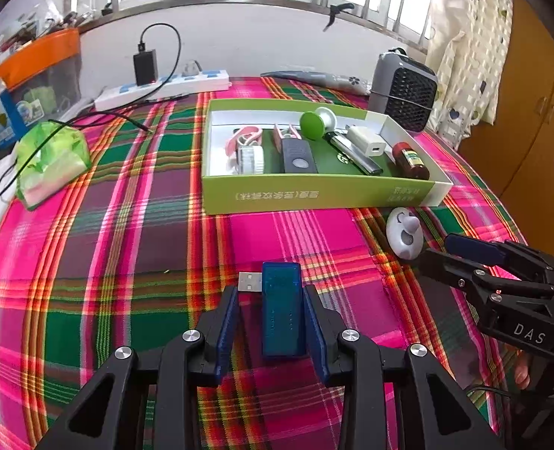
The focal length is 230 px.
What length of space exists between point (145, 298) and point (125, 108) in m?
0.35

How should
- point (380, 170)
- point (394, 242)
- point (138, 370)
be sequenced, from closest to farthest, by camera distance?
point (138, 370) < point (394, 242) < point (380, 170)

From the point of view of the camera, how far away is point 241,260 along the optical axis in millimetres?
141

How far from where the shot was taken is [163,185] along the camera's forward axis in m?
0.18

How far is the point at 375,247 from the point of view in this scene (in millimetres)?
163

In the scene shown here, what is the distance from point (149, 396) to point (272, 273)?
0.317 feet

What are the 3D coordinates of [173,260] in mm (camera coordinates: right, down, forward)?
(-65, 22, 134)

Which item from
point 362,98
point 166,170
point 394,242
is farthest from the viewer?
point 362,98

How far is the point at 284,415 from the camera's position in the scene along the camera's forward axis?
0.09 metres

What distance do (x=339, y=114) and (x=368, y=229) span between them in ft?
0.56

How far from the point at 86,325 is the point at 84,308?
12mm

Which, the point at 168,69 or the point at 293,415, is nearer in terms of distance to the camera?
the point at 293,415

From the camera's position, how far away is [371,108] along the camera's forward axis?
29.6cm

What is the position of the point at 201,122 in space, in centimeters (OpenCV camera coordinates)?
(-9.1, -12.7, 25.4)

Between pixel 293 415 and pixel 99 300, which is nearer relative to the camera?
pixel 293 415

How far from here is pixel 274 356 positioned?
3.87 inches

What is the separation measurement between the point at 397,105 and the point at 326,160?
0.18 meters

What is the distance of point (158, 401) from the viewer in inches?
1.66

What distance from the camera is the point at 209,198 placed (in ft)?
0.48

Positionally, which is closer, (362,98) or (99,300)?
(99,300)

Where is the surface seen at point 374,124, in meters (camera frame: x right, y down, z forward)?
(0.137, -0.140, 0.280)

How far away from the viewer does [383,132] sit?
0.29 meters

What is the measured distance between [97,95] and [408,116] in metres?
0.72
